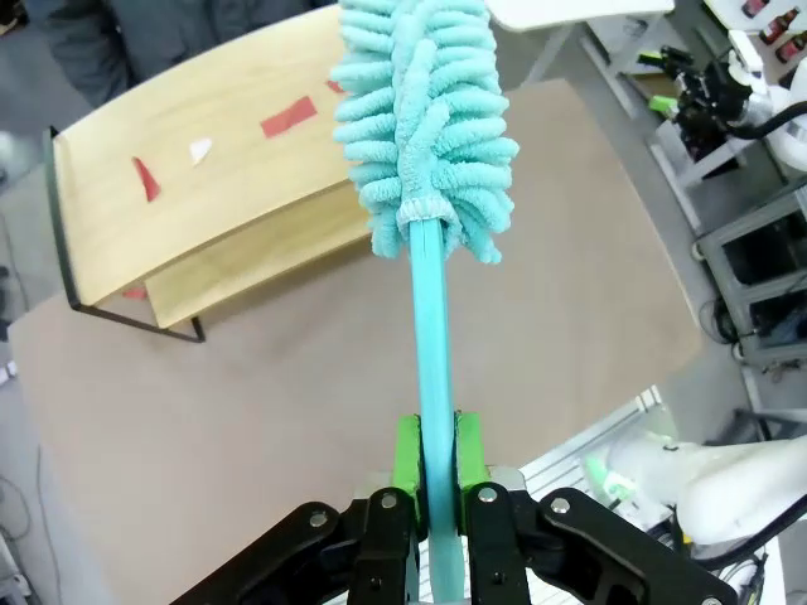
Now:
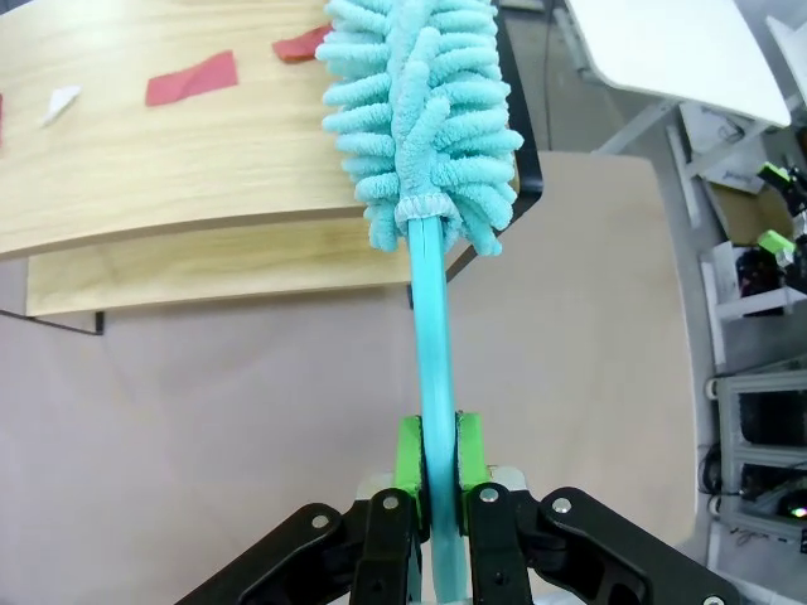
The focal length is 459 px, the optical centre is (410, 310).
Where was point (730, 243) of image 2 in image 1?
[669, 121]
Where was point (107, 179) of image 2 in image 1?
[266, 179]
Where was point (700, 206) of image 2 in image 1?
[631, 97]
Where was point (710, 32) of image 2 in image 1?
out of view
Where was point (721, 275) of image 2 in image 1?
[672, 151]
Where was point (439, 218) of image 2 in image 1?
moved
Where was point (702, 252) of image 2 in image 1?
[648, 137]
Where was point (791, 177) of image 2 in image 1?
[662, 54]
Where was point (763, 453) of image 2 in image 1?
[761, 288]
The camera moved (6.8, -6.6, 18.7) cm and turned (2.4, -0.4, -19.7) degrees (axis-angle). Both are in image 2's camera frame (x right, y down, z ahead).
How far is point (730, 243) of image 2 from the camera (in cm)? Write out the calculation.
Same point in image 1: (669, 121)
Lens distortion: too large to triangulate
Estimated depth ≈ 163.1 cm
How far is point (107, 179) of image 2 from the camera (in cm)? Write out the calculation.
Same point in image 1: (266, 179)
Lens distortion: too large to triangulate
Estimated depth ≈ 18.0 cm
